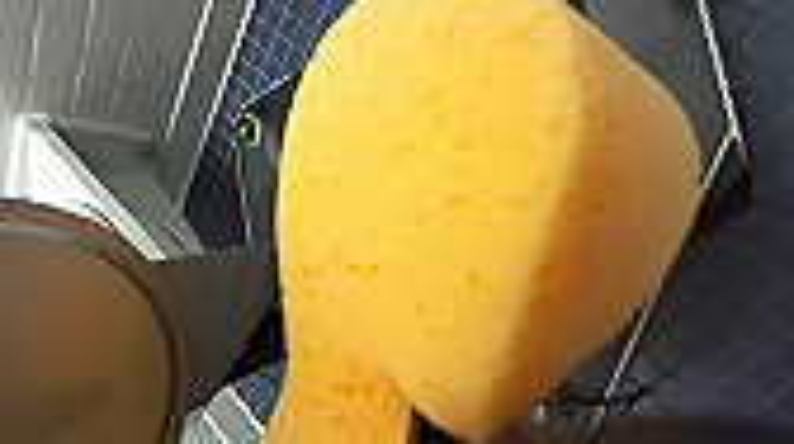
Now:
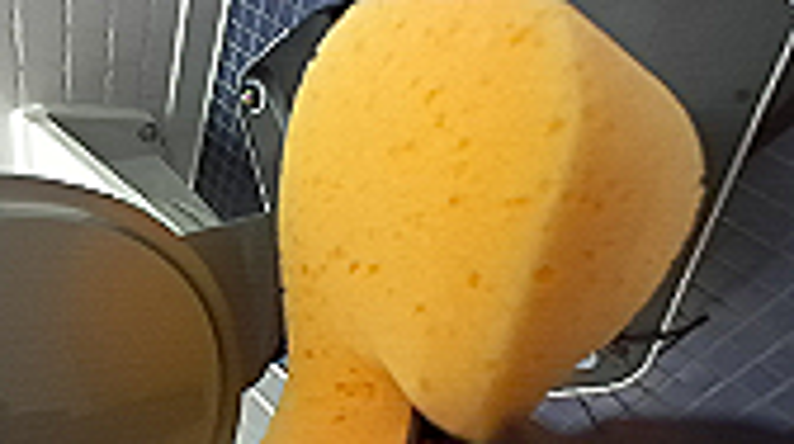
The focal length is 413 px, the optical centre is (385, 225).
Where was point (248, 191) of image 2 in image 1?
[235, 222]
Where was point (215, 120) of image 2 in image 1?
[211, 148]
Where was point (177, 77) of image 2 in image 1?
[181, 102]
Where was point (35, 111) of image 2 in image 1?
[38, 119]
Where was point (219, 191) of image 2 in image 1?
[207, 217]
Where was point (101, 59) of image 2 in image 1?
[111, 79]
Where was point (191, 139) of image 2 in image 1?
[187, 162]
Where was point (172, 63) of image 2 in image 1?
[178, 89]
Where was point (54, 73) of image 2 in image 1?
[63, 86]
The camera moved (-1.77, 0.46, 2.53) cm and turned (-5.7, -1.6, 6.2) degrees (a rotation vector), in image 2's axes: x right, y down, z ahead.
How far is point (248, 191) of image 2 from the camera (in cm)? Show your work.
In image 1: (235, 222)
Lens distortion: small
With the camera's turn undone = (235, 222) rotated by (5.7, 1.6, -6.2) degrees = (246, 197)
Parallax in y = 197 − 191 = 6 px, too small to triangulate
Depth by eye ≈ 114.5 cm
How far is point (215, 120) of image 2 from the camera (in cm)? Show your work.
In image 1: (211, 148)
Lens distortion: small
With the camera's turn undone = (211, 148) rotated by (5.7, 1.6, -6.2) degrees = (211, 125)
Parallax in y = 125 − 120 = 5 px, too small to triangulate
Depth by eye ≈ 112.3 cm
